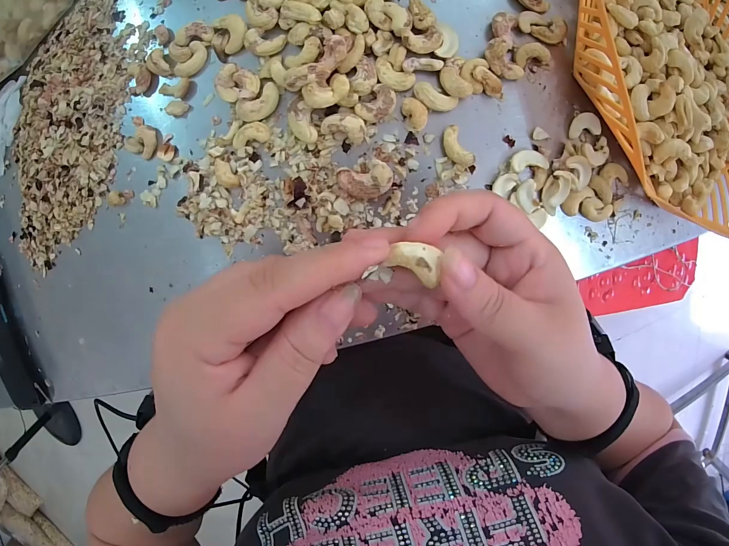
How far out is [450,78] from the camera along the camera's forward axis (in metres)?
0.184

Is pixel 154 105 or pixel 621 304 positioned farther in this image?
pixel 621 304

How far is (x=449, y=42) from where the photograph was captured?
0.184m

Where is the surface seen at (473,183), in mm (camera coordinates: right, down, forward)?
(65, -53, 208)

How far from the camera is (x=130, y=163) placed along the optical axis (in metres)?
0.207

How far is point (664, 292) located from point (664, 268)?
0.151 feet

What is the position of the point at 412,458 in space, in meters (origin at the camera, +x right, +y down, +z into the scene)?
(0.031, 0.124, 0.221)

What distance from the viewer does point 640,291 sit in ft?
1.482

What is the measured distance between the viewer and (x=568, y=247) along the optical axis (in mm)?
217

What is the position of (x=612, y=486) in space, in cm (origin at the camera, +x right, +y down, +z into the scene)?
(14.8, 13.0, 15.5)

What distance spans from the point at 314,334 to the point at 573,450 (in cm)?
19.3

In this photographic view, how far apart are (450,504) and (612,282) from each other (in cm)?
43.1

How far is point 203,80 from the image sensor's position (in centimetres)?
19.5

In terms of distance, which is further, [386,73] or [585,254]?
[585,254]

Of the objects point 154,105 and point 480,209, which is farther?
point 154,105

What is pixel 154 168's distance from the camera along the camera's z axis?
0.680 ft

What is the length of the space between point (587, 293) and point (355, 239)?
461 millimetres

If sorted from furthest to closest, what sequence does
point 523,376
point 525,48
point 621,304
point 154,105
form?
1. point 621,304
2. point 154,105
3. point 525,48
4. point 523,376

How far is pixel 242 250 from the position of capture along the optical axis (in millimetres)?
219

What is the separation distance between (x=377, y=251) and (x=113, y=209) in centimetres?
20.9

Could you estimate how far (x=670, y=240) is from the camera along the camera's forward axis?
0.216 m

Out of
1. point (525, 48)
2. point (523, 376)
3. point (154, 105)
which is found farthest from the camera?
point (154, 105)

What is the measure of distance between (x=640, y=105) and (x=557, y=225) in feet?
0.329
